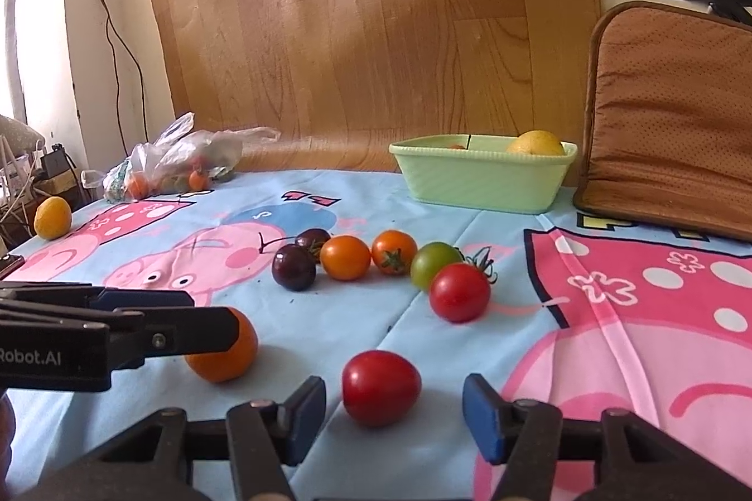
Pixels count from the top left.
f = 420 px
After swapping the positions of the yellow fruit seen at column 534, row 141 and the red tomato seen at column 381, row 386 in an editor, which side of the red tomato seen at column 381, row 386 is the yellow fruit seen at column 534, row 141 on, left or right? left
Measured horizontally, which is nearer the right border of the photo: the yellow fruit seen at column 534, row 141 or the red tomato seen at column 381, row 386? the yellow fruit
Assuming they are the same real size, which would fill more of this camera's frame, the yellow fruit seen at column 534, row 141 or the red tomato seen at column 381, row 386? the red tomato
